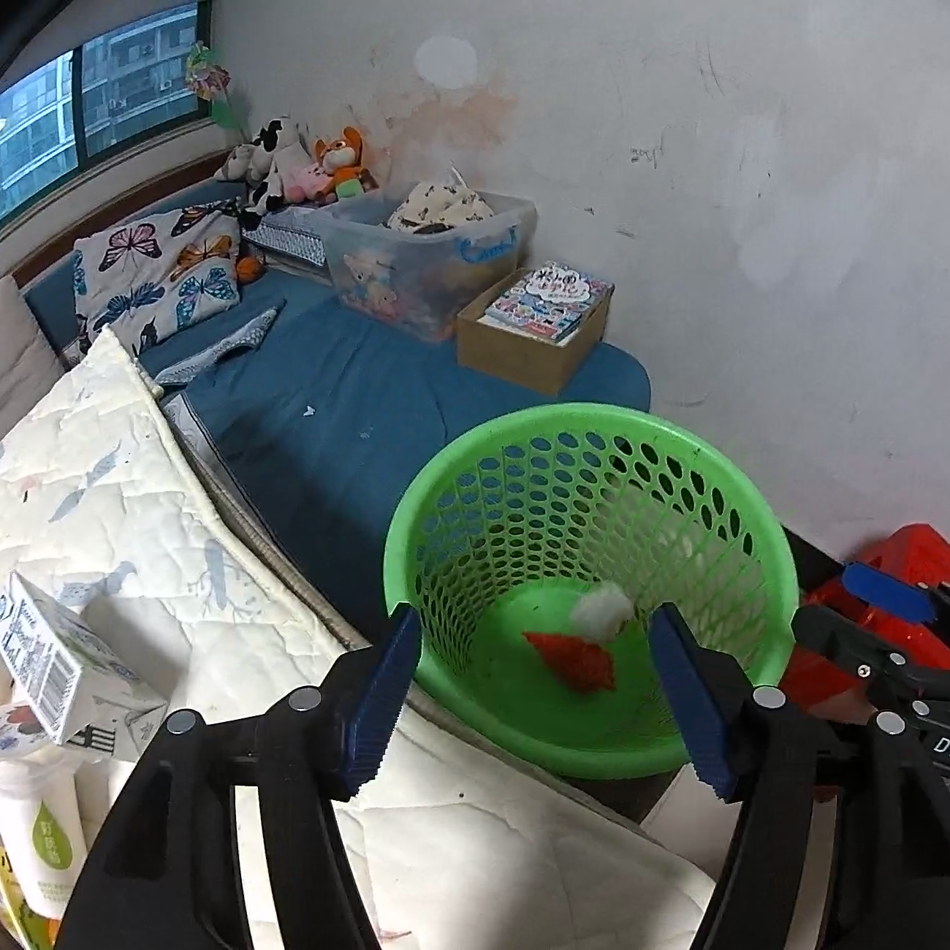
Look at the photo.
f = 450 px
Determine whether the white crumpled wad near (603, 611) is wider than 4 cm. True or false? True
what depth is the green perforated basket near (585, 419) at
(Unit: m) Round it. 0.35 m
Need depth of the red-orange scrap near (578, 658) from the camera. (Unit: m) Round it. 0.44 m
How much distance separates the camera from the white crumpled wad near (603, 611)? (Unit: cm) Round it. 47 cm
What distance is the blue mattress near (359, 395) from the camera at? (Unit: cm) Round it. 74 cm
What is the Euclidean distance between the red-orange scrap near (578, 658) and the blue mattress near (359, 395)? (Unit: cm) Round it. 58 cm
